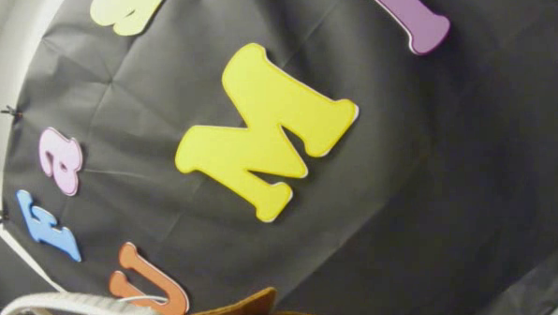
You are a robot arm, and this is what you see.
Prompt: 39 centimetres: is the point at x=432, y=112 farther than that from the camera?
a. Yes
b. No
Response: a

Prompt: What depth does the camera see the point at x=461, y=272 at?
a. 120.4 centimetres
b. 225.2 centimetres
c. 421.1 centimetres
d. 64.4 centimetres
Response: d

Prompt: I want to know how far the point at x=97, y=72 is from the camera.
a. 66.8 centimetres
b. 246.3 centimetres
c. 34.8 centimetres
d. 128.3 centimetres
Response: a

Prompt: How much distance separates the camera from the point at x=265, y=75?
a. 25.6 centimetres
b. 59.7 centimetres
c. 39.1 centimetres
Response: b

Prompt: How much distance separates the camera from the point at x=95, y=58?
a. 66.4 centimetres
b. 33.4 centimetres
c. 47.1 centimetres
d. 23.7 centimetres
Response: a

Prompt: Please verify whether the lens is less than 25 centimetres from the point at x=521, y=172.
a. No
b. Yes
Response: a

